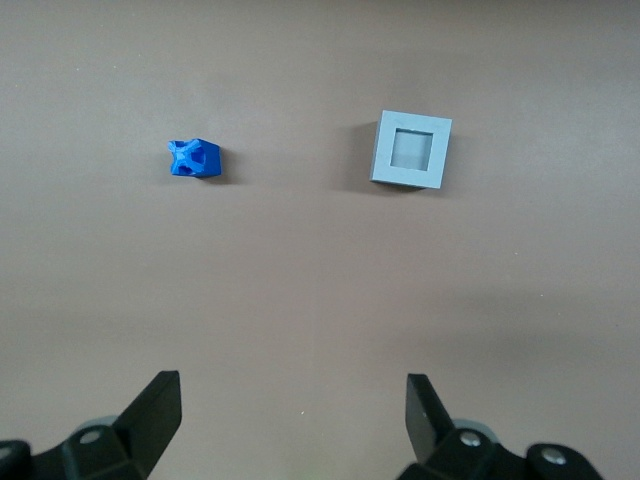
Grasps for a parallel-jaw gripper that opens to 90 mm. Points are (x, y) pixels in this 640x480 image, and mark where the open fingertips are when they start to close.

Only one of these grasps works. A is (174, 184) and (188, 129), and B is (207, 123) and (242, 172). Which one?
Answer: A

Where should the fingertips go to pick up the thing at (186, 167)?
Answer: [[174, 133], [210, 181]]

